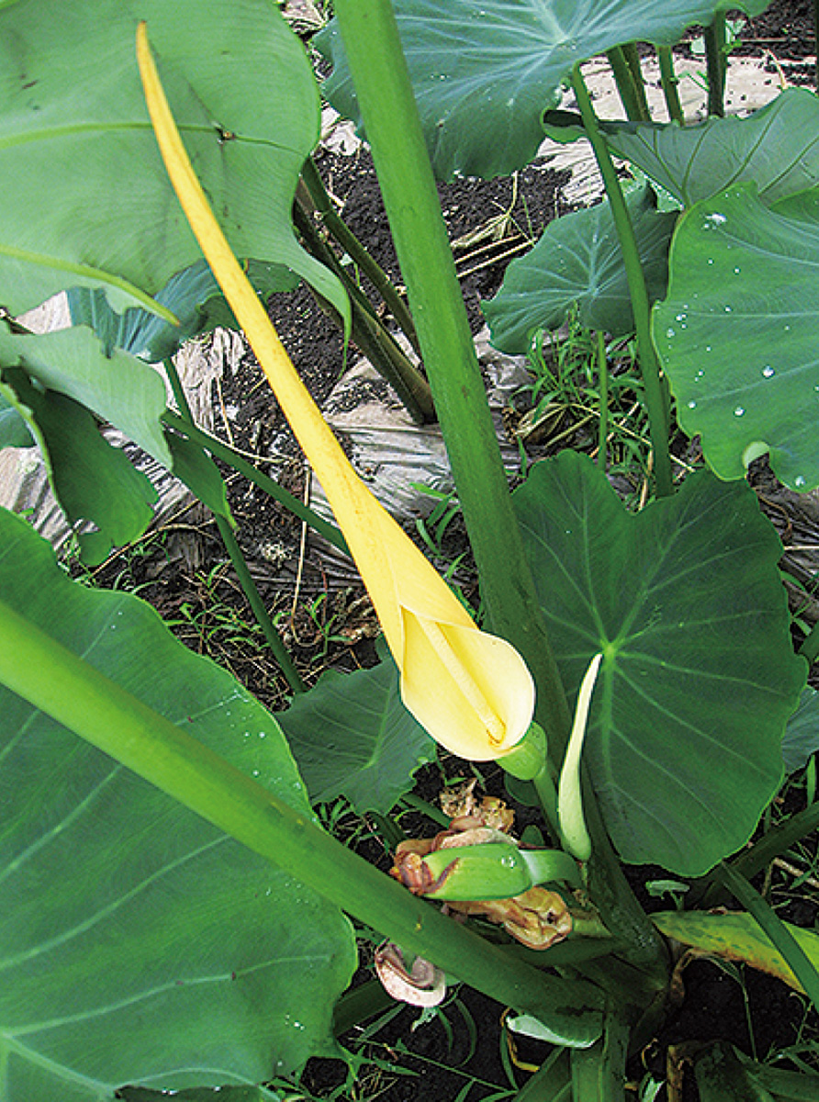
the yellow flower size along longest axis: 0.32 m
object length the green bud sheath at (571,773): 0.09 m
